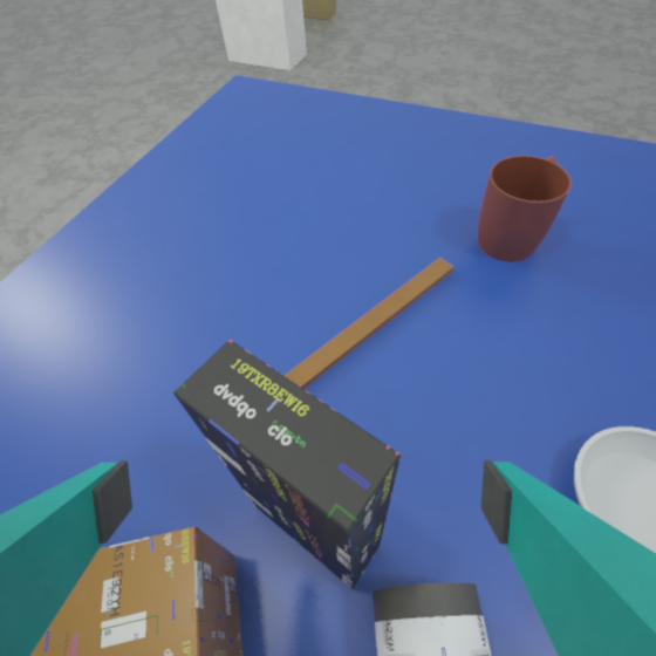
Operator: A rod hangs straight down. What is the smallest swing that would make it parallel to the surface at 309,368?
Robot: Roughly 89 degrees.
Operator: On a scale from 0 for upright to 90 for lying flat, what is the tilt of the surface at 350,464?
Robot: Roughly 90 degrees.
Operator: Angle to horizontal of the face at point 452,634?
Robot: Roughly 14 degrees.
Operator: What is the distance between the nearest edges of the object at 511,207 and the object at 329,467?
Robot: Roughly 0.288 metres.
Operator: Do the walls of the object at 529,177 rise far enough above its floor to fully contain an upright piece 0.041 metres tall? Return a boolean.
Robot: True
